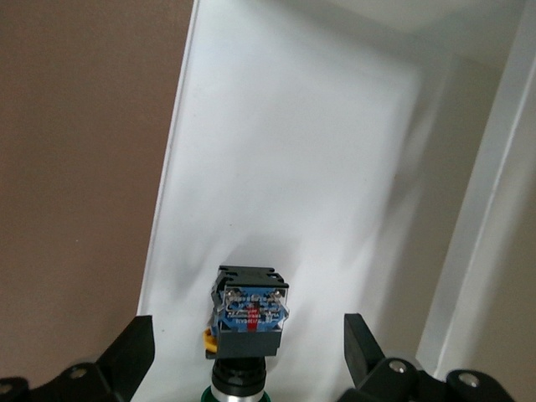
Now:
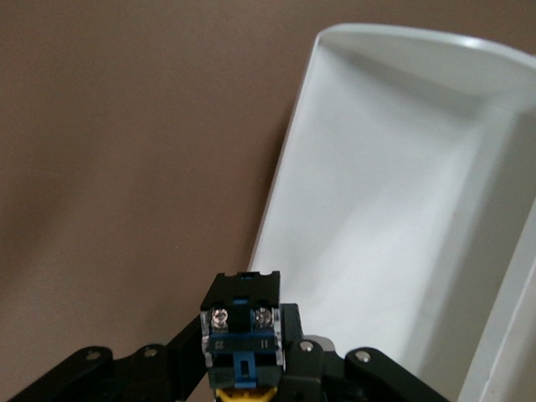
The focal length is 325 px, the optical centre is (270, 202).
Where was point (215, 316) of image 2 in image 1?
moved
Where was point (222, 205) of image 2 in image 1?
[127, 185]
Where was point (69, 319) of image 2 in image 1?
out of view
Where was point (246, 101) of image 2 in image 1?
[145, 54]
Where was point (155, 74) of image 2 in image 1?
[13, 14]
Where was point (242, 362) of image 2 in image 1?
moved
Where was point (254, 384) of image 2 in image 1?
moved
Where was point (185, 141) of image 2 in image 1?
[70, 106]
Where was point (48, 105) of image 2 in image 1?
out of view
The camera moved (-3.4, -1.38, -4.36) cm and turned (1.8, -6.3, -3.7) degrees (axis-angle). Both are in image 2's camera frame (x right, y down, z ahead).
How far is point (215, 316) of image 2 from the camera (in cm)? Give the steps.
Match in image 1: it moved, so can't triangulate
Depth by eye ≈ 11.5 cm
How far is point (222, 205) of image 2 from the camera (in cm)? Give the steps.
Match in image 1: (127, 185)
Lens distortion: small
Without the rotation = (127, 185) rotated by (-1.8, 6.3, 3.7) degrees = (169, 188)
Disparity in x = 169 − 222 = -53 px
Pixels from centre = 169 − 270 = -101 px
Depth = (focal length × move right − pixels from centre × move ahead) / disparity = (325 × (-3.4) − (-101) × (-4.36)) / (-53) = (-1105 − 440.36) / (-53) = -1545.36 / (-53) = 29.2 cm
